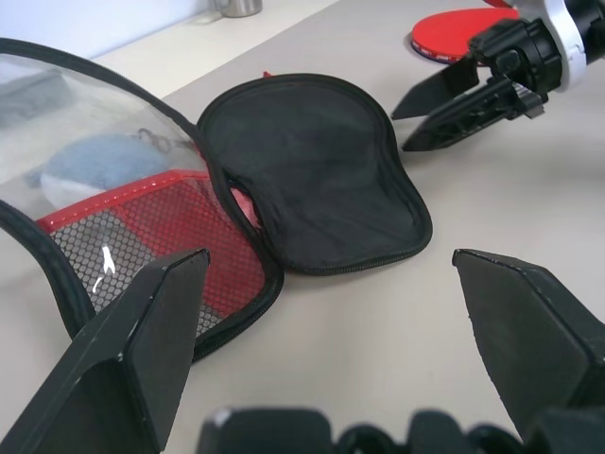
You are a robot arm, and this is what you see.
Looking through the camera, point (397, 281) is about 0.251 m away.
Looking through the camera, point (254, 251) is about 0.268 m away.
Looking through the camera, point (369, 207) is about 0.286 m away.
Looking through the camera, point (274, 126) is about 0.365 m away.
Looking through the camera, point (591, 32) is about 0.235 m away.
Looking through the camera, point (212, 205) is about 0.281 m away.
